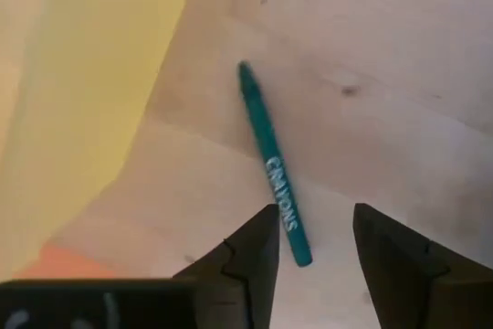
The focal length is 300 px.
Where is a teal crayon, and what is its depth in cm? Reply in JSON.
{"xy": [274, 166], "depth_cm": 12.1}
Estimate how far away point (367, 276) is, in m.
0.09
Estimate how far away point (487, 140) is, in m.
0.12
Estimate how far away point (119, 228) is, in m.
0.13
